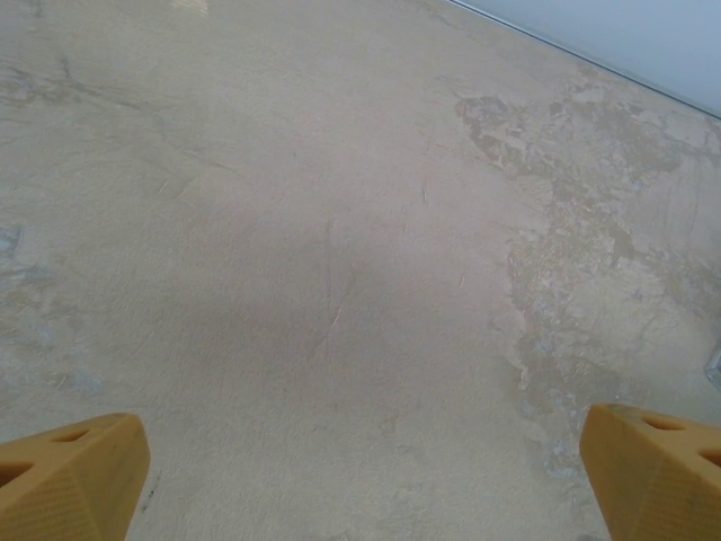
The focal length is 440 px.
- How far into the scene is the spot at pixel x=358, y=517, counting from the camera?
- 7.5 inches
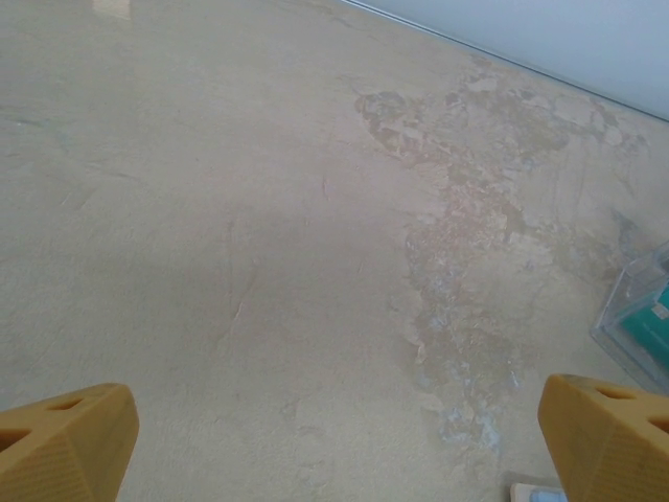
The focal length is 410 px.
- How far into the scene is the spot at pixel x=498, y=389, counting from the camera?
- 10.2 inches
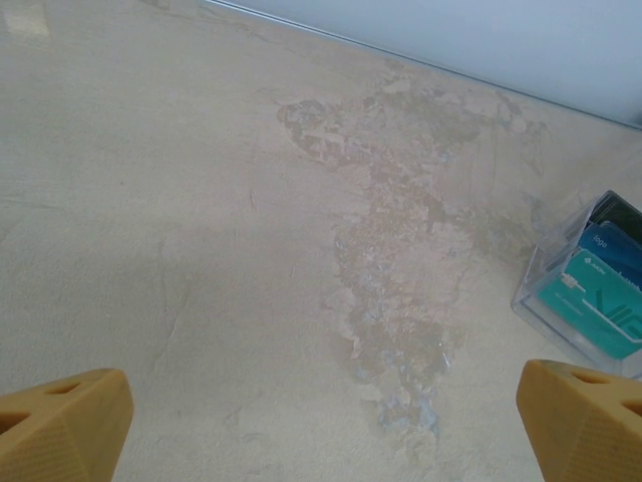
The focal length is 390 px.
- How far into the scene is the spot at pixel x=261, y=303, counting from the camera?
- 9.9 inches
